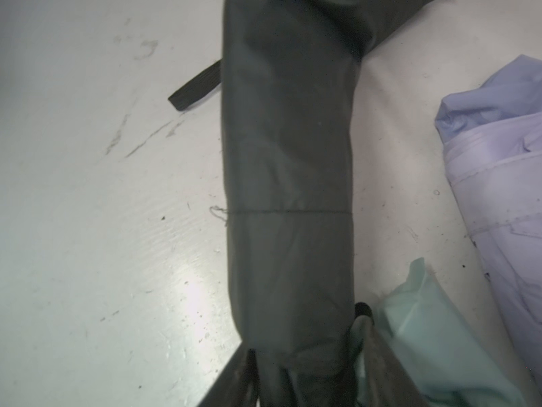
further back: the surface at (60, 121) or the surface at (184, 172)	the surface at (60, 121)
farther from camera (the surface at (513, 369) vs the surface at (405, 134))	the surface at (405, 134)
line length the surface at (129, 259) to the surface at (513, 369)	0.223 meters
